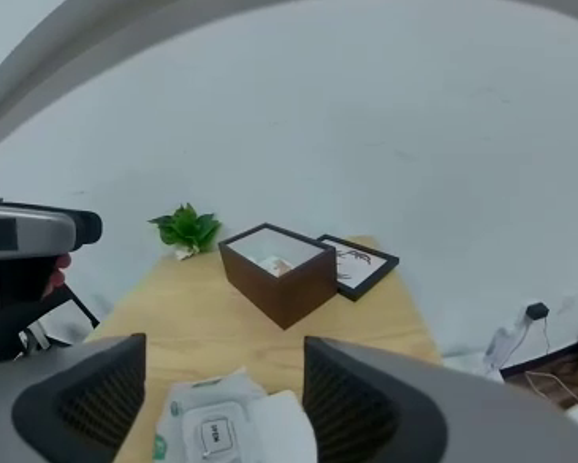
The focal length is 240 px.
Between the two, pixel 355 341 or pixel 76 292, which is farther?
pixel 76 292

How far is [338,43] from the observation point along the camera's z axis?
463mm

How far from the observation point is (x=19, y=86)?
0.45m

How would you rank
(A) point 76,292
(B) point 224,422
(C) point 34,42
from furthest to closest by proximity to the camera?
(A) point 76,292
(C) point 34,42
(B) point 224,422

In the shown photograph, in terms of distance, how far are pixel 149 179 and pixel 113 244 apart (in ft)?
1.03

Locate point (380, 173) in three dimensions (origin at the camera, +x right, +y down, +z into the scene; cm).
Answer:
(22.3, -13.4, 57.7)

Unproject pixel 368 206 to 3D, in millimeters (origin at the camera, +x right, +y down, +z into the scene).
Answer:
(198, -59, 610)

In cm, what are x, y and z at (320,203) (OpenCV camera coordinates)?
(8.0, -6.8, 61.3)

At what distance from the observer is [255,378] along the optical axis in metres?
0.30

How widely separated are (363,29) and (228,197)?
51.8 cm

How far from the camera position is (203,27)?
440 mm

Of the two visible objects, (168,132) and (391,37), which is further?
(168,132)

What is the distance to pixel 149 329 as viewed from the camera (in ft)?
1.27

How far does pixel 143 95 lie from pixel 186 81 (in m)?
0.14

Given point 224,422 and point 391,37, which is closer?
point 224,422

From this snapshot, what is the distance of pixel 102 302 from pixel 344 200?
41.14 inches

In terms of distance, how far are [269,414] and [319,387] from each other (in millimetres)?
196

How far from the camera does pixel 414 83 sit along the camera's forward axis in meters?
0.49

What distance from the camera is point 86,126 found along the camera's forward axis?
0.53m

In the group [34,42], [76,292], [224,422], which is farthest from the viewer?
[76,292]

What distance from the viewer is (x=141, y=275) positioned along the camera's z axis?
0.74 m

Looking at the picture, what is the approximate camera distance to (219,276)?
0.55m

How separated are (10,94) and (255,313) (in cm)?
124.2
